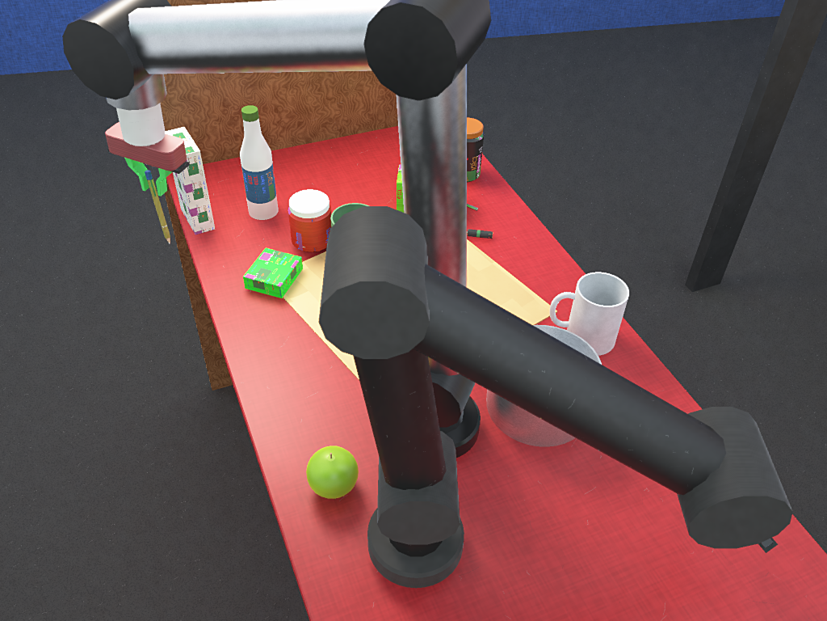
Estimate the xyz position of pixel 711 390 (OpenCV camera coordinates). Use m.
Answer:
(0.854, 0.230, 2.231)

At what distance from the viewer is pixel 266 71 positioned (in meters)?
0.863

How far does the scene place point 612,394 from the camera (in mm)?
741

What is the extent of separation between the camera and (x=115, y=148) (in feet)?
3.414

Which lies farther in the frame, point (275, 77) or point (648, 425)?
point (275, 77)

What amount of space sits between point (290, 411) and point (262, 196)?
1.658 feet

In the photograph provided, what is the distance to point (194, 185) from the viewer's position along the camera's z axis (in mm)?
1466

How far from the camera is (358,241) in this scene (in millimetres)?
701

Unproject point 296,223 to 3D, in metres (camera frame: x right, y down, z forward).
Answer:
(-0.218, -0.162, 1.459)

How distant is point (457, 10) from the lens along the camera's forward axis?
740mm

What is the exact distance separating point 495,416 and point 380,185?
66.7 cm

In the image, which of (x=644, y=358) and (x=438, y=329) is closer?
(x=438, y=329)

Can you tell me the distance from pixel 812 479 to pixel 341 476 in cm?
149.0

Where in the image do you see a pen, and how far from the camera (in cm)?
(157, 204), 110.7 cm

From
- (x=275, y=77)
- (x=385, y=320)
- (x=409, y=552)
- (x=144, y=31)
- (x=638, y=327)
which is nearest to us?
(x=385, y=320)

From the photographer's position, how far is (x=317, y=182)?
167.6cm

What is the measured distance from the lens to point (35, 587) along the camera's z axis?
1.765m

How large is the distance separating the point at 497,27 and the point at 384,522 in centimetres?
336.5
